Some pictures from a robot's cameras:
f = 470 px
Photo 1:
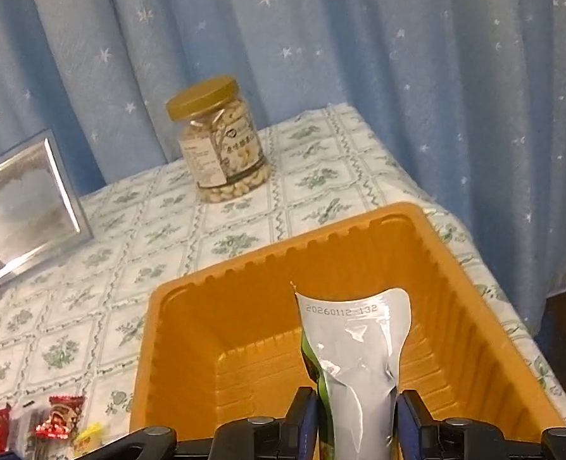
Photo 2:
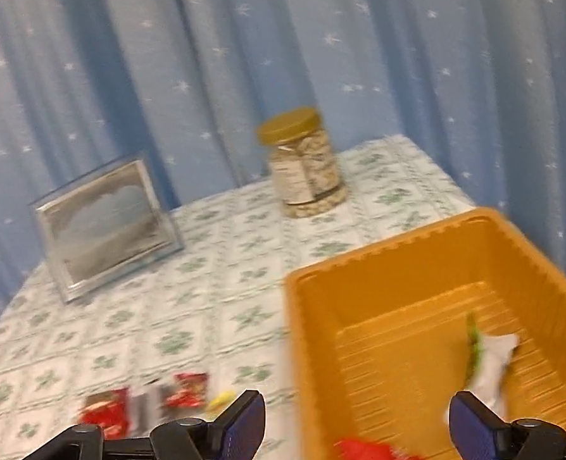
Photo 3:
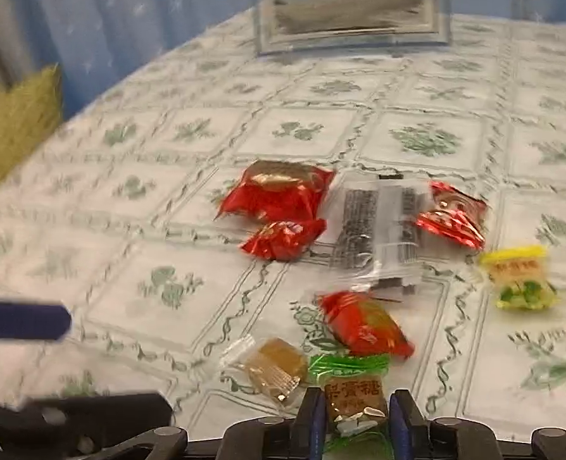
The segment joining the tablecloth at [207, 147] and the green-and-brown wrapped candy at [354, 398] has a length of 29.0 cm.
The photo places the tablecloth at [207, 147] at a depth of 38.6 cm.
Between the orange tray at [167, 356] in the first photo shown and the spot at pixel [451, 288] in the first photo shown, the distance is 19.4 cm.
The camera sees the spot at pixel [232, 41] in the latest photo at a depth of 66.1 cm.
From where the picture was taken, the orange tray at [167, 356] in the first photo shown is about 31.4 cm away.
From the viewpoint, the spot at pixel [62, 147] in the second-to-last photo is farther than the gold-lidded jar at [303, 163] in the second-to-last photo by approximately 26.5 cm.
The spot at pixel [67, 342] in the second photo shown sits 62.0 cm from the camera.
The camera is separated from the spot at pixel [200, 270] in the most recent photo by 26.1 cm.
